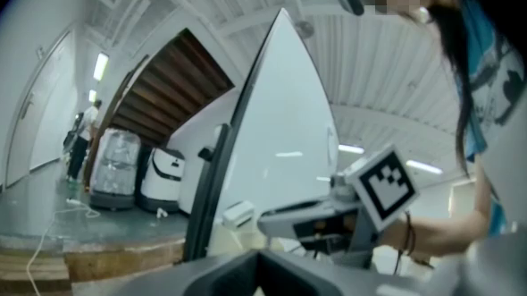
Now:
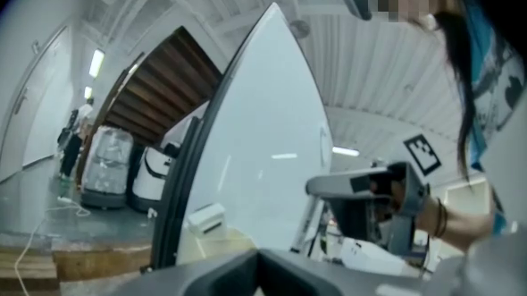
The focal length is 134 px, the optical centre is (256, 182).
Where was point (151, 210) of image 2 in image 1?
[160, 210]
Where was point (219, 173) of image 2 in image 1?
[244, 173]
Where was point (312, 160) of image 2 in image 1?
[320, 159]
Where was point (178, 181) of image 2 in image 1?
[212, 180]
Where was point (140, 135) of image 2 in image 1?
[147, 136]
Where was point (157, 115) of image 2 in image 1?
[163, 117]
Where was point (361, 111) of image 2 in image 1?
[365, 108]
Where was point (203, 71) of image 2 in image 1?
[207, 73]
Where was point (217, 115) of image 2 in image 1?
[242, 121]
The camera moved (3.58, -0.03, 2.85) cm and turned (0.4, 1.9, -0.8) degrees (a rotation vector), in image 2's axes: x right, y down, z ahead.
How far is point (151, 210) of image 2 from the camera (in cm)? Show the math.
Match in image 1: (160, 210)
Lens distortion: too large to triangulate
Depth by eye ≈ 166.3 cm
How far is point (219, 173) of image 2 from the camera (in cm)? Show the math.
Match in image 1: (244, 173)
Lens distortion: small
Without the rotation = (244, 173) rotated by (-0.4, -1.9, 0.8) degrees = (240, 174)
Disparity in x = 240 - 219 = 21 px
Pixels from centre = 240 - 256 = -16 px
Depth = (focal length · move right - pixels from centre · move ahead) / disparity = (134 · 3.58 - (-16) · 2.85) / 21 = (479.72 - (-45.6)) / 21 = 525.32 / 21 = 25.0 cm
